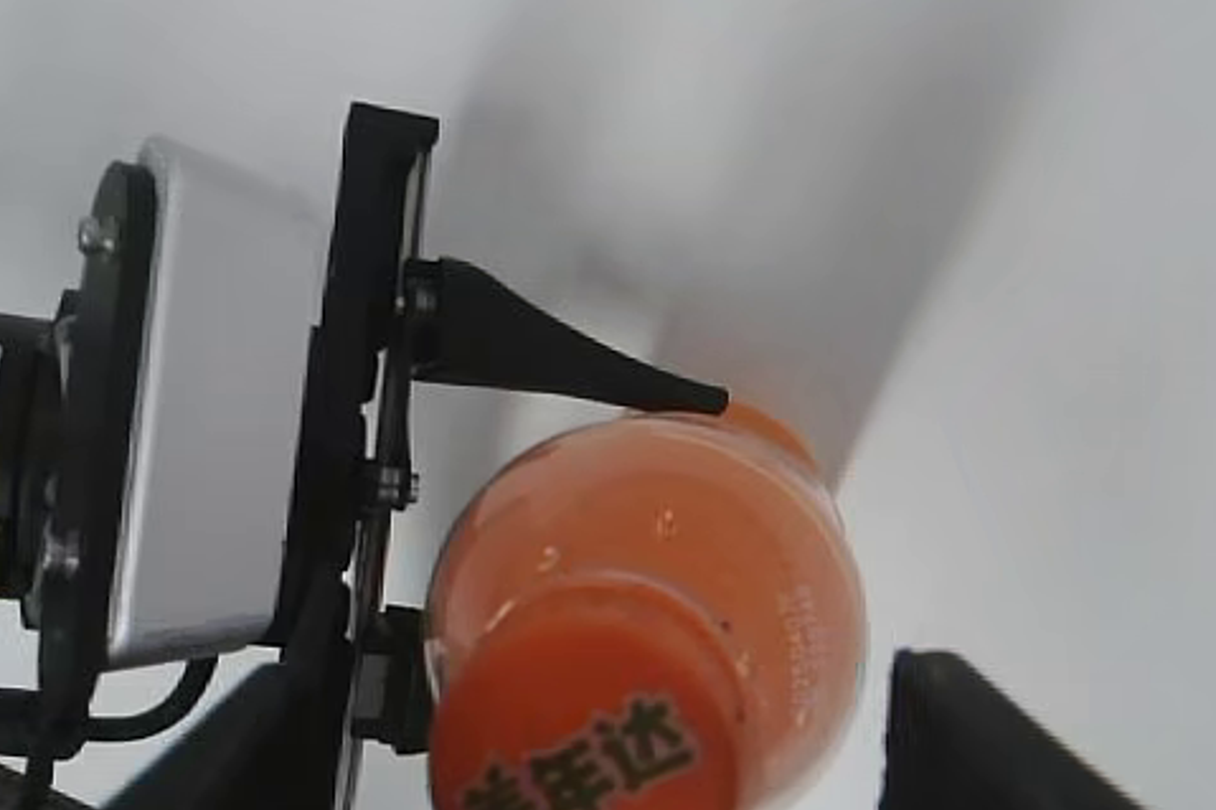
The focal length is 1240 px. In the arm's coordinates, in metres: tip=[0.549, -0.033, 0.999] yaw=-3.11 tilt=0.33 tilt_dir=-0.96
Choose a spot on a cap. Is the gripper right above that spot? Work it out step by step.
Cap: pixel (585, 785)
Going straight down, the gripper lands at: (606, 756)
Gap right in the image ~ -0.001 m
Gap up in the image ~ 0.000 m
Image right, in the arm's axes = (cos(yaw), sin(yaw)) = (cos(-3.11), sin(-3.11)) = (-1.000, -0.032)
Image up, in the arm's axes = (-sin(yaw), cos(yaw)) = (0.032, -1.000)
Move = gap right * image right + gap up * image up = -0.001 * (-1.000, -0.032) + 0.000 * (0.032, -1.000) = (0.001, 0.000) m
New position = tip + move = (0.549, -0.033) + (0.001, 0.000) = (0.550, -0.033) m
Length of the move = sqrt(0.001**2 + 0.000**2) = 0.001 m
Lined up (within 0.02 m)? 0.001 < 0.02, so yes
